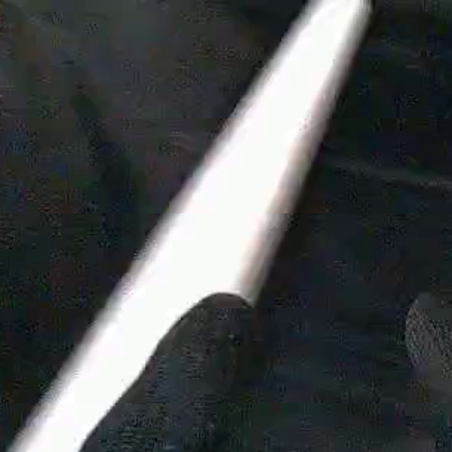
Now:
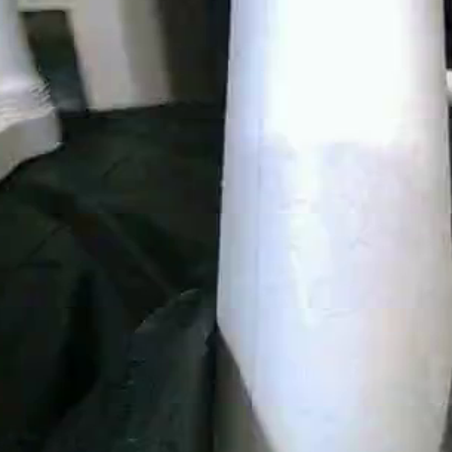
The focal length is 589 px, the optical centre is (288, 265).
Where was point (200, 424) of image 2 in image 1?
on the gripper
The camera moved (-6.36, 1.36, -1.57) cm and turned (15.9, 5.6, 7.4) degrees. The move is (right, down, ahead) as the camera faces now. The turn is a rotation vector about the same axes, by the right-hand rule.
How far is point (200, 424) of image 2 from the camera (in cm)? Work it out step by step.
Match in image 1: it moves with the camera, so can't triangulate
Depth ≈ 8.2 cm
